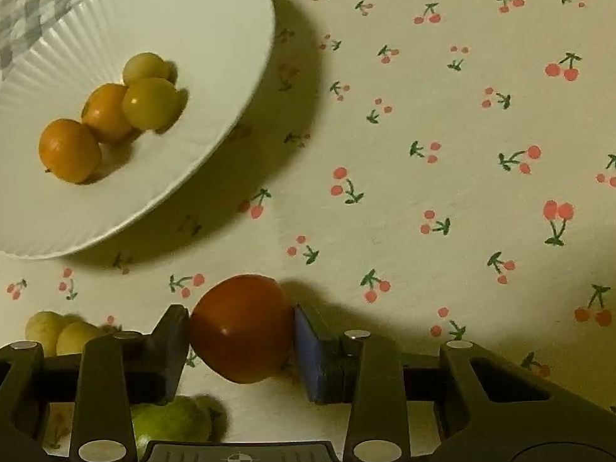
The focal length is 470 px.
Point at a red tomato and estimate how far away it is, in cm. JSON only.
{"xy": [241, 321], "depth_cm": 13.1}
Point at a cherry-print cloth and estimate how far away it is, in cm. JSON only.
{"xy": [472, 145], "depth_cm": 17.5}
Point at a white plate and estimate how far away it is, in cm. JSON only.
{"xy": [207, 14], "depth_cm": 26.1}
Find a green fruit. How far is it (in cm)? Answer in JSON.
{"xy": [182, 421], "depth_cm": 15.8}
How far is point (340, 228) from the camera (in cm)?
18.9
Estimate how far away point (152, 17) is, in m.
0.288
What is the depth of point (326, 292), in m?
0.178
